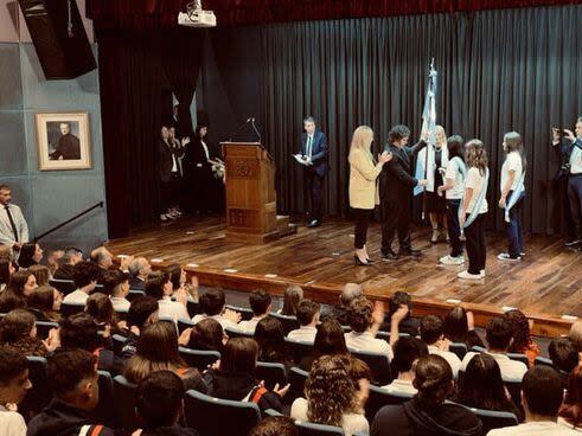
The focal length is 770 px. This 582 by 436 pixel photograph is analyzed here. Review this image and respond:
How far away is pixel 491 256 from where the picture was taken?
922cm

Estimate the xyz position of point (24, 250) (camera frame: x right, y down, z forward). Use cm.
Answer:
(-258, 31, 742)

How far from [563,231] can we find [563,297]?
3239 mm

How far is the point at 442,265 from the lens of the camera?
28.7 feet

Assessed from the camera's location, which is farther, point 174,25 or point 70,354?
point 174,25

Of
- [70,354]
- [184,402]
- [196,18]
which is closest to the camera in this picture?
[70,354]

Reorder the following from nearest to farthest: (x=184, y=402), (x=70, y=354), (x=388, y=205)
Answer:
(x=70, y=354) → (x=184, y=402) → (x=388, y=205)

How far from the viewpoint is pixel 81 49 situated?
388 inches

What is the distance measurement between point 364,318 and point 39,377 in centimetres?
199

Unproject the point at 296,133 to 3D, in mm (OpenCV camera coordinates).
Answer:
(98, -1414, 12732)

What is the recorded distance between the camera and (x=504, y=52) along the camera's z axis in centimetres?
1065

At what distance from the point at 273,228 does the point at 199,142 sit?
10.2ft

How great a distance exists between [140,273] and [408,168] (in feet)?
11.2

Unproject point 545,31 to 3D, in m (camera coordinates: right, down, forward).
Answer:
(3.43, -2.51, 10.26)

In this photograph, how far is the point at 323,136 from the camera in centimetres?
1099

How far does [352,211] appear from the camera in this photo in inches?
475

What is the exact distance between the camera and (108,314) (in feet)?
16.0

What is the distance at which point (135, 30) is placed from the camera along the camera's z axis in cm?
1079

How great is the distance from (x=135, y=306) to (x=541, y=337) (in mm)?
3720

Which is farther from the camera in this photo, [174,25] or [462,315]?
[174,25]

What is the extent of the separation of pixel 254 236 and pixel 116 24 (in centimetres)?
334

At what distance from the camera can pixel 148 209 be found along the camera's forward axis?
481 inches

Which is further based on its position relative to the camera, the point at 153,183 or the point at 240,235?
the point at 153,183
